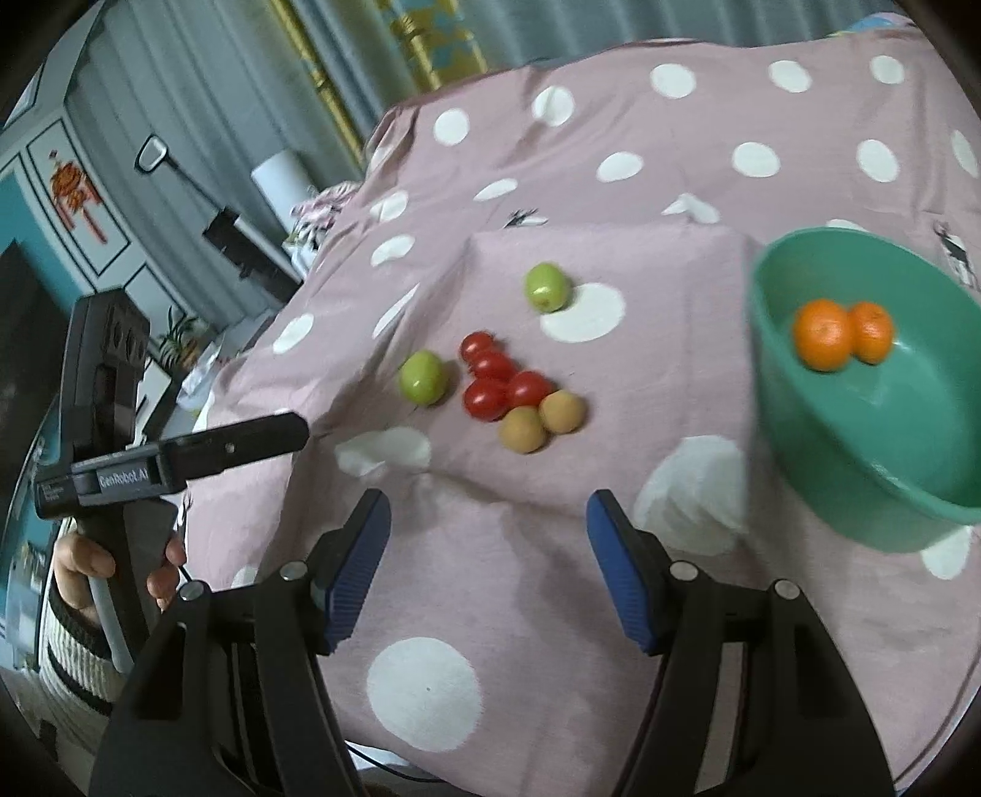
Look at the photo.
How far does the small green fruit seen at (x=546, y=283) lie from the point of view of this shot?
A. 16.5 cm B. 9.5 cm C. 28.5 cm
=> C. 28.5 cm
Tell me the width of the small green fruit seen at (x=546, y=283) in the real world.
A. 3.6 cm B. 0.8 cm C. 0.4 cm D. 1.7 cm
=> A. 3.6 cm
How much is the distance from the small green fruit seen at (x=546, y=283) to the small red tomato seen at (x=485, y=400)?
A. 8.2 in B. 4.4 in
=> B. 4.4 in
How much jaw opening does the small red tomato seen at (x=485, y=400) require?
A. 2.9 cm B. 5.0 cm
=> A. 2.9 cm
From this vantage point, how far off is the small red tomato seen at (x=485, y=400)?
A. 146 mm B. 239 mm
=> B. 239 mm
